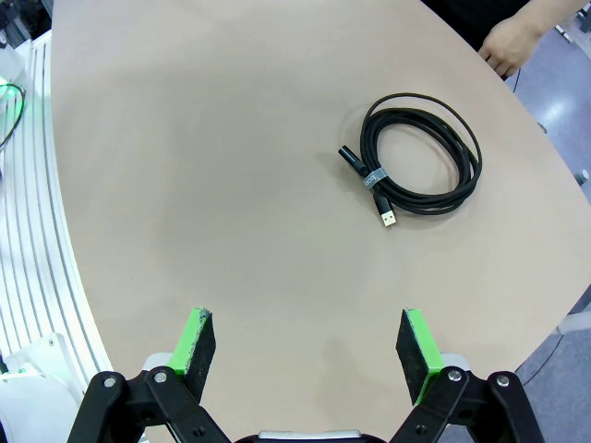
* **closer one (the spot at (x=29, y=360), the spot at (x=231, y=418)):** the spot at (x=231, y=418)
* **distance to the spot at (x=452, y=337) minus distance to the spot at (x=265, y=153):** -5.3 centimetres
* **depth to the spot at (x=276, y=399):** 26.4 centimetres
